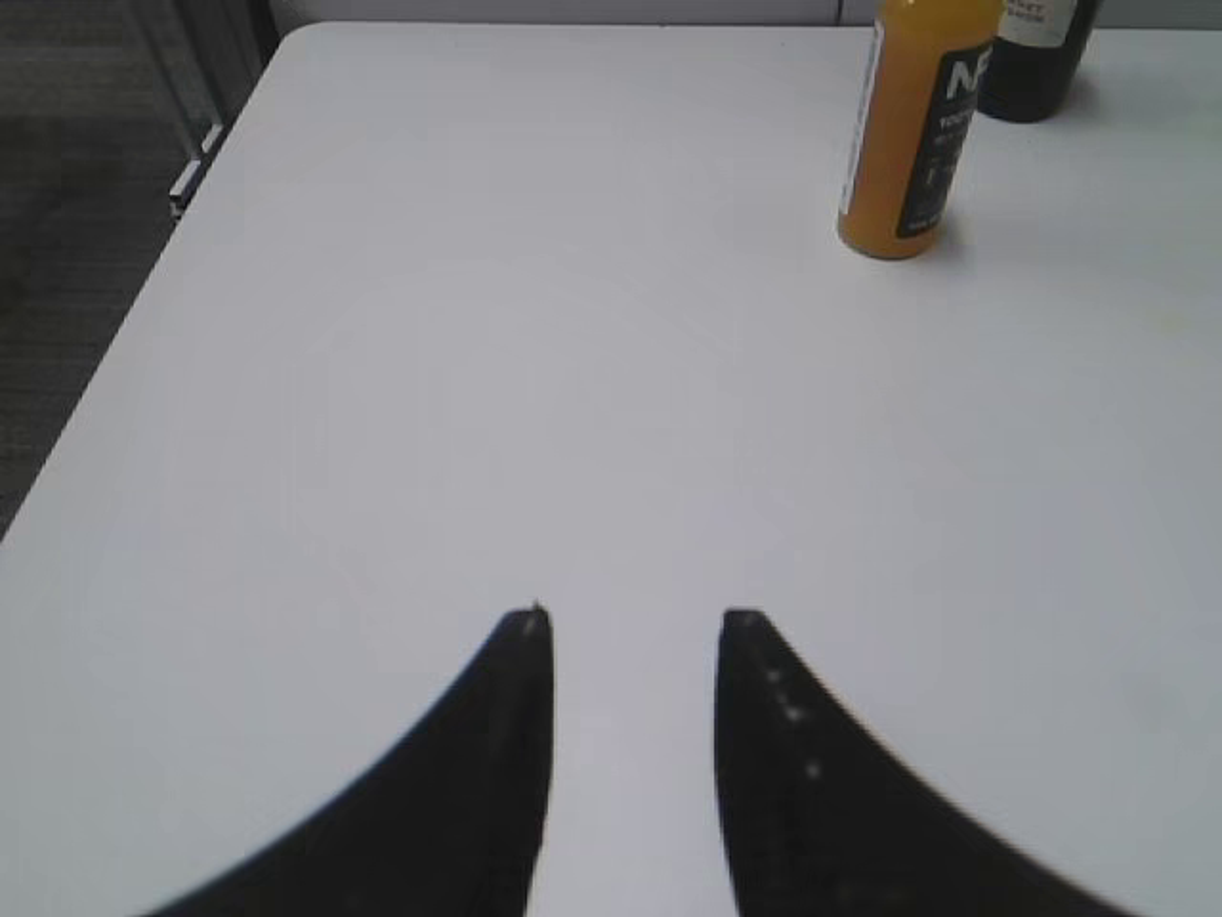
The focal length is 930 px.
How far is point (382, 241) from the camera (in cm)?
49.1
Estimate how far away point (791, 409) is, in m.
0.40
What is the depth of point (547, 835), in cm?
29.7
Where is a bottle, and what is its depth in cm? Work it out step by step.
Location: (930, 48)
Edges: (861, 110), (965, 135)
Size in the image = √((965 - 861)² + (135 - 110)²) = 107 px
Real size ≈ 4.6 cm
Distance from the camera = focal length · real size / size in the image = 930 · 4.6 / 107 = 40.0 cm
